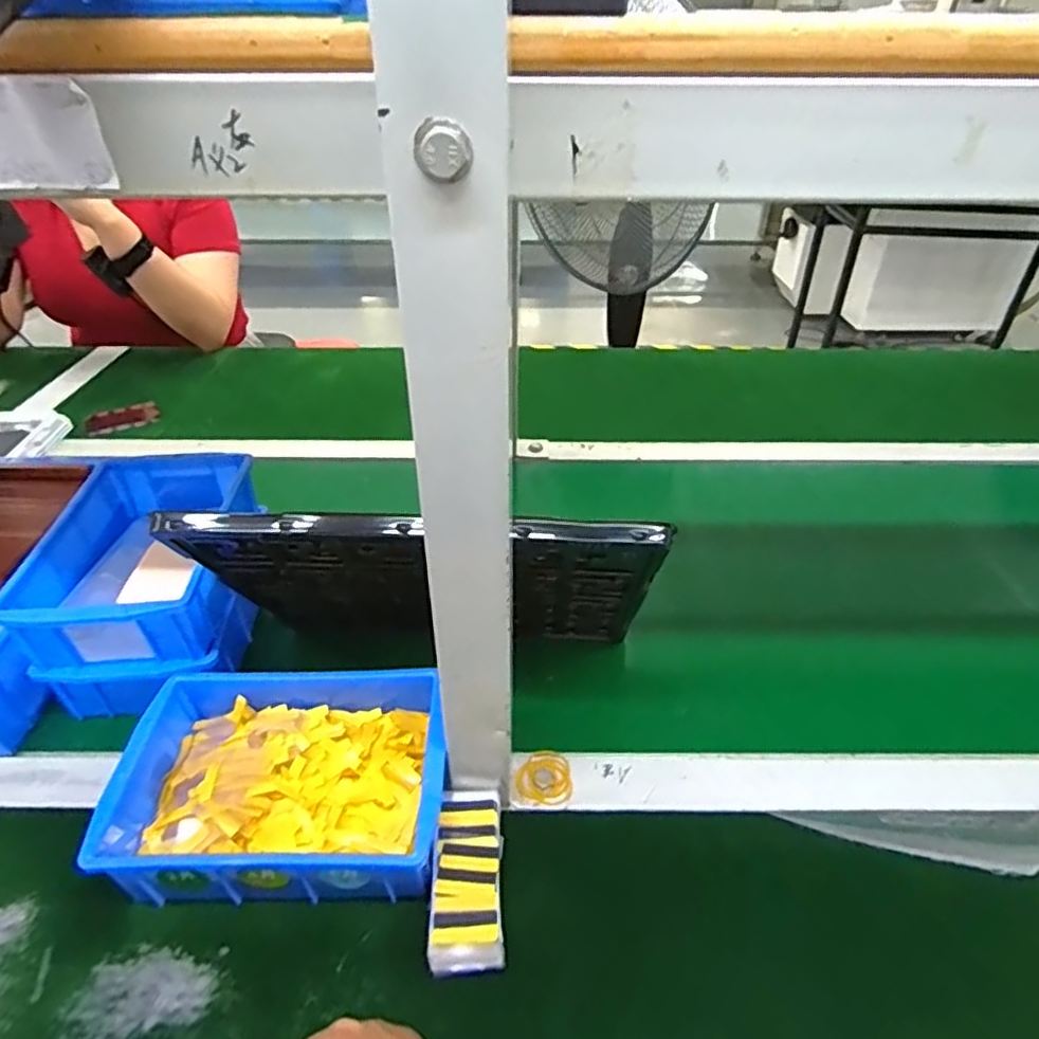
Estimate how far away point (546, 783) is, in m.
0.464
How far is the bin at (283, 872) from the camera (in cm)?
43.0
